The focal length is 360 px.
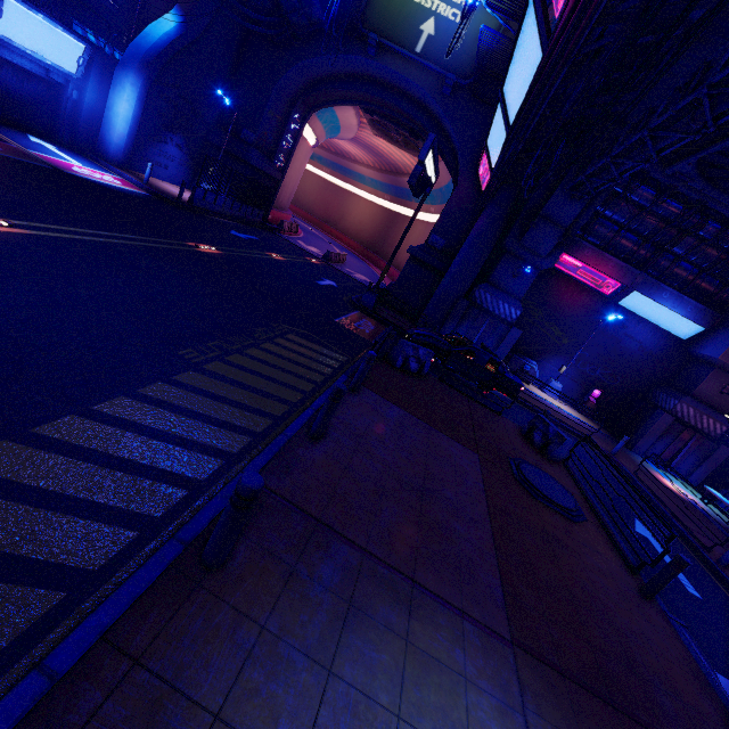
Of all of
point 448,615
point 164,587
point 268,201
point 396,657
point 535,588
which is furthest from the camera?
point 268,201

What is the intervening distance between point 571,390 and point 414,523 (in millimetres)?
22972

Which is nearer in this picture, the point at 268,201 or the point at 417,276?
the point at 417,276

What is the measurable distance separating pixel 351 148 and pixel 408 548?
56083mm

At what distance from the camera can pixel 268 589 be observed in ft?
11.8

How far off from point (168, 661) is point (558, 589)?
580cm

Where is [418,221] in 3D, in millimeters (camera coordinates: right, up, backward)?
(6517, 17219, -43906)

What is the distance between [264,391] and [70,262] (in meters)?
5.24

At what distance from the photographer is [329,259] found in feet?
96.6

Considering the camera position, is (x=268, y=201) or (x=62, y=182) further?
(x=268, y=201)

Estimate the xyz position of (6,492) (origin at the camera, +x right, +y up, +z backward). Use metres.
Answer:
(-3.32, -1.19, -3.38)

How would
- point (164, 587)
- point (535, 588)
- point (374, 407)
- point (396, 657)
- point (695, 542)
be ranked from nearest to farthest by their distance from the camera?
1. point (164, 587)
2. point (396, 657)
3. point (535, 588)
4. point (374, 407)
5. point (695, 542)

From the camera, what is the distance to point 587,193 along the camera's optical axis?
17.7 meters

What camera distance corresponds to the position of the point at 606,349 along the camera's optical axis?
76.8ft

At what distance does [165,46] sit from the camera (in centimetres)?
1842

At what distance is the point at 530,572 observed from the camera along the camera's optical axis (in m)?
5.95

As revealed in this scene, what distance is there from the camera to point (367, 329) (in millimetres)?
15945

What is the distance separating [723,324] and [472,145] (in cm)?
1741

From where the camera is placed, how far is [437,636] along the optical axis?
406cm

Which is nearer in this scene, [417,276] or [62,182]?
[62,182]

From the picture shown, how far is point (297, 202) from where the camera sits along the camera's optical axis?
65.4 metres

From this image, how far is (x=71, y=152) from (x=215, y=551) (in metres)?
23.0

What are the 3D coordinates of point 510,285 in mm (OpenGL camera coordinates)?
(8427, 4558, -20984)
